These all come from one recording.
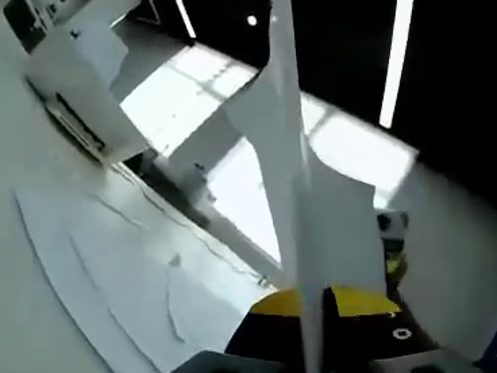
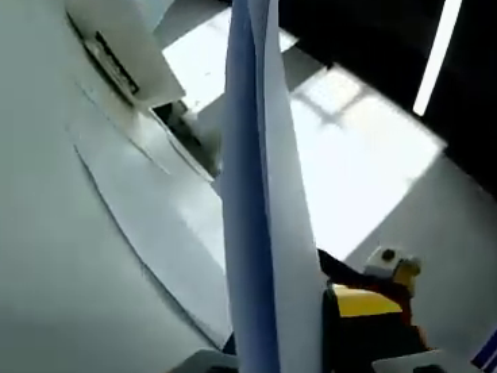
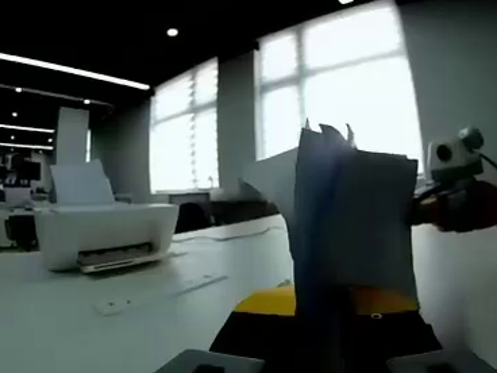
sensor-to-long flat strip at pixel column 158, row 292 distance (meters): 0.50
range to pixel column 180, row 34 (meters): 3.39
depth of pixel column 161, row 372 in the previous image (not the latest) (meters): 0.13
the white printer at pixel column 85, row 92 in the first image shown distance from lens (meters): 0.60
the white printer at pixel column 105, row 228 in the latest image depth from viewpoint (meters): 0.68
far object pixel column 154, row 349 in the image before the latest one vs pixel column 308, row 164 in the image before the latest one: pixel column 308, row 164 in the image before the latest one
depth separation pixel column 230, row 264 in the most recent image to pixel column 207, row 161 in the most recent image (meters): 3.00
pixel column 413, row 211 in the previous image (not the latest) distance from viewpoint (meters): 2.29
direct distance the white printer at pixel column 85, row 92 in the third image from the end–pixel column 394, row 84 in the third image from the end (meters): 2.22
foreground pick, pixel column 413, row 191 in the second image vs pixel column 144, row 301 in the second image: pixel column 144, row 301 in the second image
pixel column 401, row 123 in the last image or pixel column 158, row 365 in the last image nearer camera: pixel column 158, row 365 in the last image
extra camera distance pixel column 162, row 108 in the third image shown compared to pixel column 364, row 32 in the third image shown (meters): 2.13
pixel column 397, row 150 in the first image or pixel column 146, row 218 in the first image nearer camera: pixel column 146, row 218 in the first image
